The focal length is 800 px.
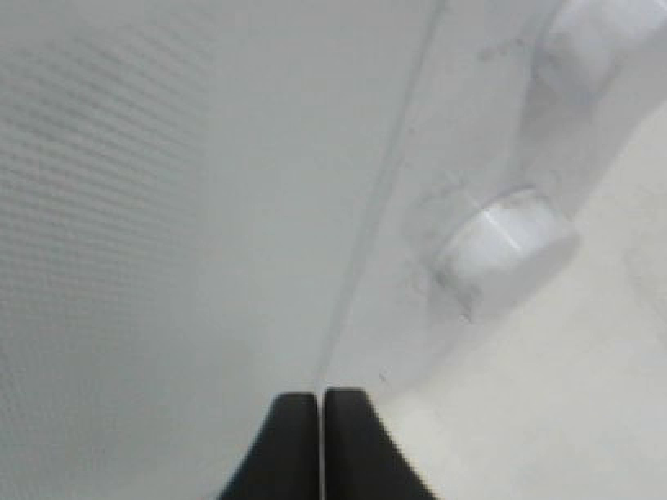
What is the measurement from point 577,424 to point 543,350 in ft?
0.11

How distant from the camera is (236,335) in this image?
7.58 inches

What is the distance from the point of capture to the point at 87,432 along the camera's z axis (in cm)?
18.2

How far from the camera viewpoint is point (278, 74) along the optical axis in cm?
13.5

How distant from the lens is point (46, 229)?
4.98 inches

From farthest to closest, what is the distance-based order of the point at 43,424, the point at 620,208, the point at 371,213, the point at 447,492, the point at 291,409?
the point at 620,208
the point at 447,492
the point at 371,213
the point at 43,424
the point at 291,409

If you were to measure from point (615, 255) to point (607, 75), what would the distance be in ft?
0.73

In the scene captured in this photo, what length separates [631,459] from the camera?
1.030 feet

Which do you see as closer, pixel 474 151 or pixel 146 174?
pixel 146 174

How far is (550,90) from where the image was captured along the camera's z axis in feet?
0.66

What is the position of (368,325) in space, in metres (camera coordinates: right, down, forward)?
(0.010, 0.023, 0.239)

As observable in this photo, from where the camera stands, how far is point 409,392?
0.32 m

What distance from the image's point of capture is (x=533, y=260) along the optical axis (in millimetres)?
227

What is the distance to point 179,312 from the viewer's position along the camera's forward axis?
0.552 feet

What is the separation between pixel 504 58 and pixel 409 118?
0.085 ft

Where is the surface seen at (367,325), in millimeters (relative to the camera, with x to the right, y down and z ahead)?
(10, 23, 238)

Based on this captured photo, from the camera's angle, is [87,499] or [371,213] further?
[87,499]

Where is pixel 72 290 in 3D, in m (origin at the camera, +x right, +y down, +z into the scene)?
(-0.046, 0.007, 0.141)

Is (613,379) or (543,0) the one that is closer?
(543,0)

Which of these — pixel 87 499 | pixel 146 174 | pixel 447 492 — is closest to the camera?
pixel 146 174

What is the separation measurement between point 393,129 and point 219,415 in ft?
0.32

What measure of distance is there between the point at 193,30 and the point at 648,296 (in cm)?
30.1

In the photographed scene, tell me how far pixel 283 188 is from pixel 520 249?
3.44 inches
